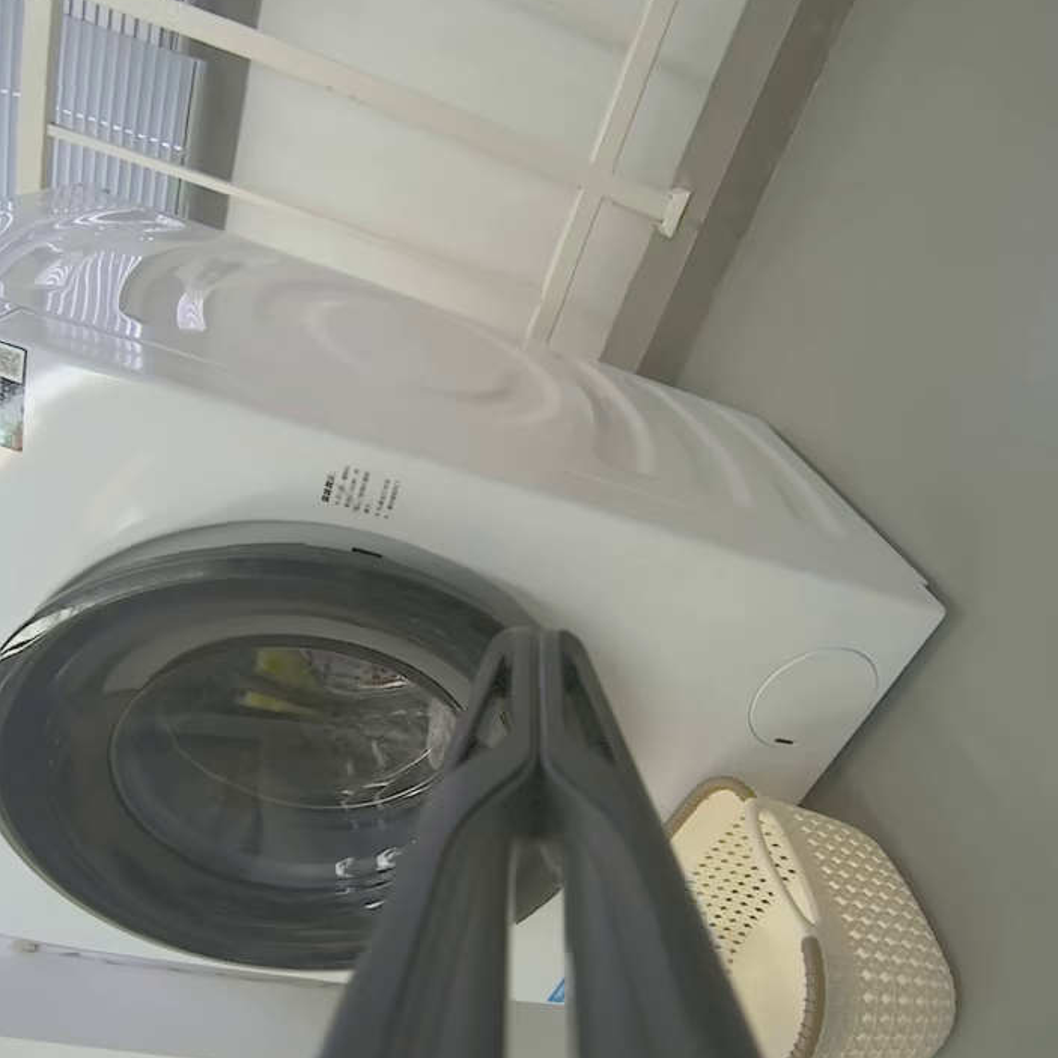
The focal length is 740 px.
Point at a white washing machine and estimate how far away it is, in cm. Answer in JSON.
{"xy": [197, 488], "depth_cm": 44.5}
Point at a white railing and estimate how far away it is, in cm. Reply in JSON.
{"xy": [345, 77], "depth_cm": 92.1}
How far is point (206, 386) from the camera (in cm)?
43.0
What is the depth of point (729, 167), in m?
1.09
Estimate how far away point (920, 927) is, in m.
0.48
